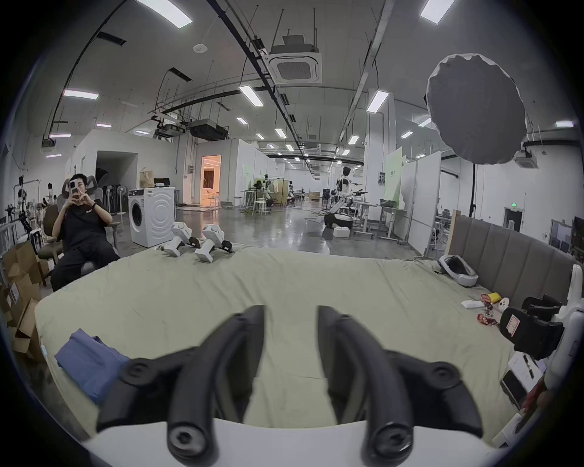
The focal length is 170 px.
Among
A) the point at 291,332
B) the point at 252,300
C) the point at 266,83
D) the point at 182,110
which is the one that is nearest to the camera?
the point at 291,332

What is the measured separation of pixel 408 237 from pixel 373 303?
3369mm

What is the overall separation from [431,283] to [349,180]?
12.213ft

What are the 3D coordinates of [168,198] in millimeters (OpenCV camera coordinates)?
(-1848, -538, 2130)

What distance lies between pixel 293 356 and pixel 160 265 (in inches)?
28.56

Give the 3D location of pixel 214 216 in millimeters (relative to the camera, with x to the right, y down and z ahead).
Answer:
(-2373, -531, 4945)

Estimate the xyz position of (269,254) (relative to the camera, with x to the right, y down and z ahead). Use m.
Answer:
(-0.128, 0.114, 0.949)

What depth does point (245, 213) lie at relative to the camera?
575.3cm

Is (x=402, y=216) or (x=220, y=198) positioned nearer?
(x=402, y=216)

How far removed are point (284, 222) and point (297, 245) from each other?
1.914 metres

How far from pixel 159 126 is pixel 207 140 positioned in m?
2.322

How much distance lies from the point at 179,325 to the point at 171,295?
0.548 ft

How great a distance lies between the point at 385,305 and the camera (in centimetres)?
52.5

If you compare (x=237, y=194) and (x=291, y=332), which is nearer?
(x=291, y=332)

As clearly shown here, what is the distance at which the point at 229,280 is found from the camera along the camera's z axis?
24.93 inches

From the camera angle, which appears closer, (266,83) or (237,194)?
(266,83)

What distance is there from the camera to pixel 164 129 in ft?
16.039

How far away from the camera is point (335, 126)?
6.606 metres

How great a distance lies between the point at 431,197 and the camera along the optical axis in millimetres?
2207

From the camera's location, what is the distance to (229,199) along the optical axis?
22.522ft

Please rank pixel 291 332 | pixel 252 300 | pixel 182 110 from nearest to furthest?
pixel 291 332
pixel 252 300
pixel 182 110

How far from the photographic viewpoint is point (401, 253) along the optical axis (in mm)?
2644

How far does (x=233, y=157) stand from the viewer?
6.547 m
